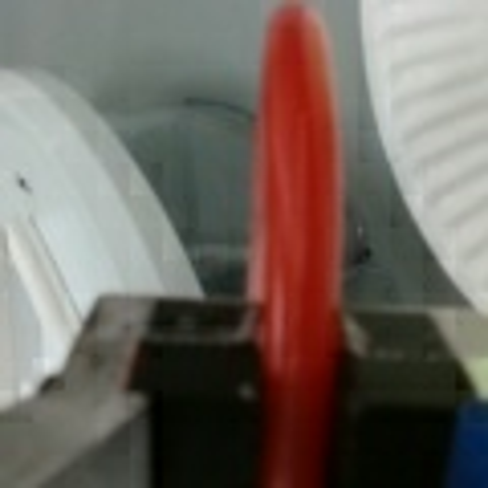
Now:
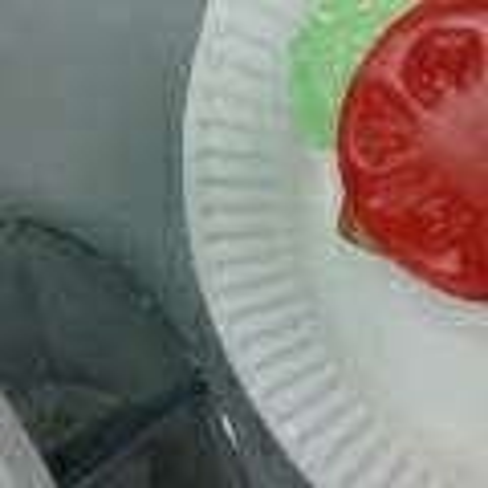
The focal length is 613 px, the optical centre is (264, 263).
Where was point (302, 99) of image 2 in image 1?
out of view
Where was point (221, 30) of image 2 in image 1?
out of view
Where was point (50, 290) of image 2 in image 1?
[210, 170]
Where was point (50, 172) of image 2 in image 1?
[214, 39]
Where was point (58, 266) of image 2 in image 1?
[218, 141]
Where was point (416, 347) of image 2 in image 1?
out of view
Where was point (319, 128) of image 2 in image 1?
out of view
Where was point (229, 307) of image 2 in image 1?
[408, 121]
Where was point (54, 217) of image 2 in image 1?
[216, 89]
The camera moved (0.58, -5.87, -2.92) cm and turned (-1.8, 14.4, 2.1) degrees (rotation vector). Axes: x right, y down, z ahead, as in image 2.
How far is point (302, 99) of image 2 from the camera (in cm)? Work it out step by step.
Match in image 1: out of view, so can't triangulate
Depth ~ 16.4 cm
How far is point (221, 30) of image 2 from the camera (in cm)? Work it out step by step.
Match in image 1: out of view, so can't triangulate
Depth ~ 17.6 cm
